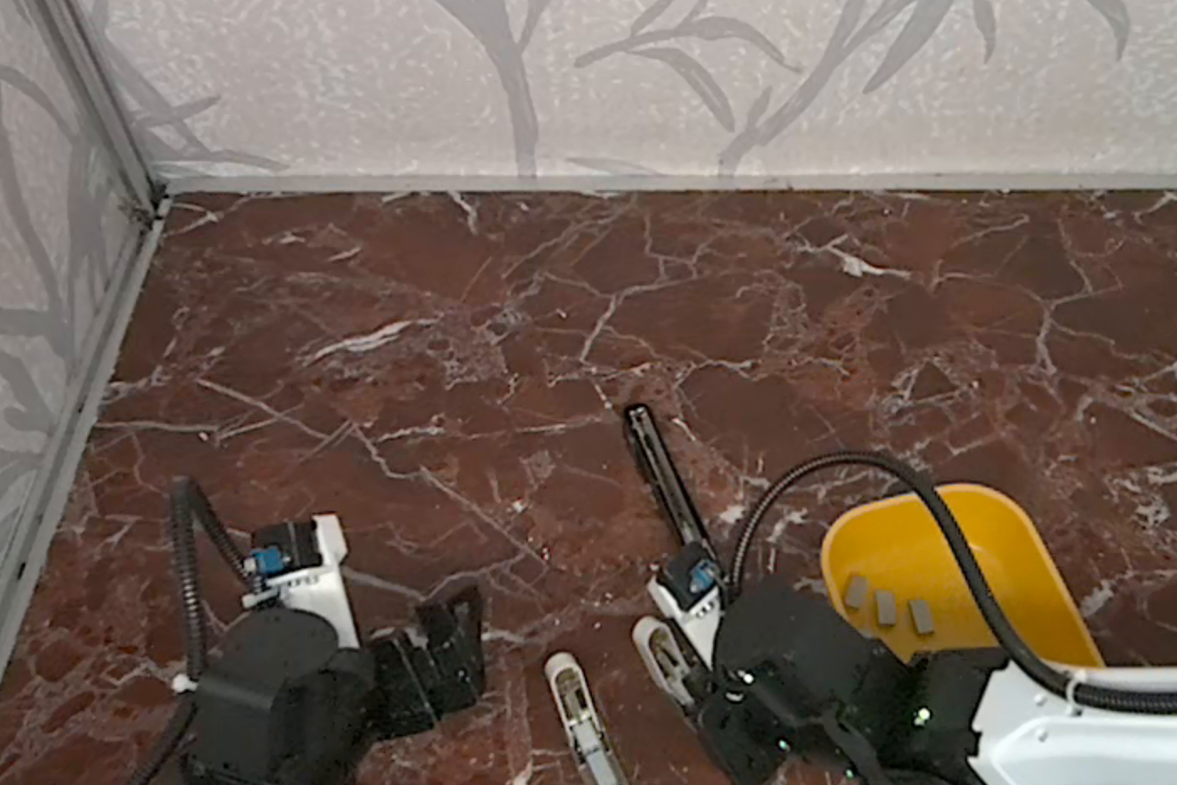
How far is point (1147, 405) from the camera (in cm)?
107.8
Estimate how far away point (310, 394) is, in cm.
108.4
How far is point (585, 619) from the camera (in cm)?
94.8
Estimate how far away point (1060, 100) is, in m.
1.21
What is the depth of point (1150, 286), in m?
1.17
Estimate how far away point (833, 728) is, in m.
0.66
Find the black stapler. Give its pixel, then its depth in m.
(651, 451), 1.017 m
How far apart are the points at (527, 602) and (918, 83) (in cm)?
61.3
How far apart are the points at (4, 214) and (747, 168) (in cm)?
68.4
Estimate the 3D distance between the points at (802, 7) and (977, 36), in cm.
16.9
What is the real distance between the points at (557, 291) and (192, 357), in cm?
33.1
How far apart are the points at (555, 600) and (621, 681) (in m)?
0.08
